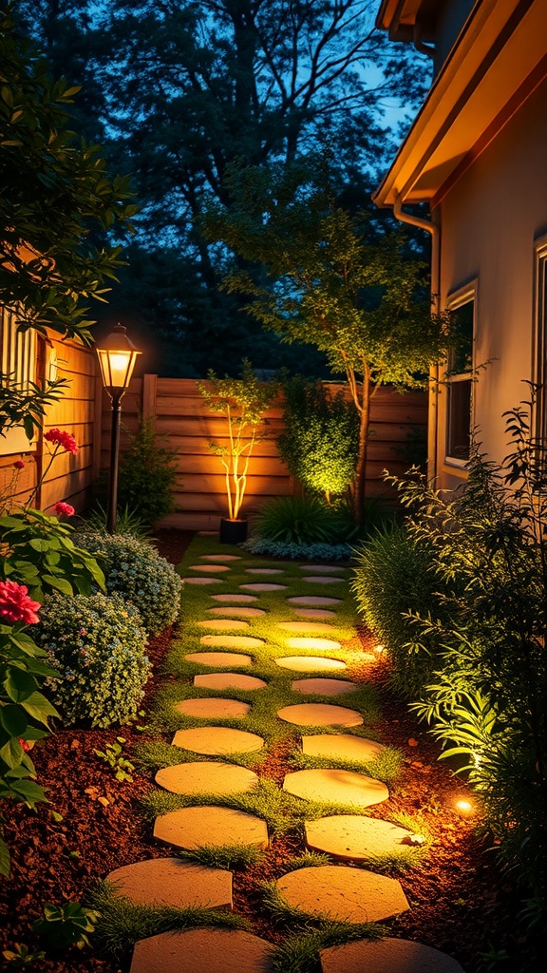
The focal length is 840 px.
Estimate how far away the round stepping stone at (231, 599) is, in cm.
617.6
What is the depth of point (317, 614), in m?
5.857
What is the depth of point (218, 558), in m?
8.070
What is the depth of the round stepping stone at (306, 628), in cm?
543.8
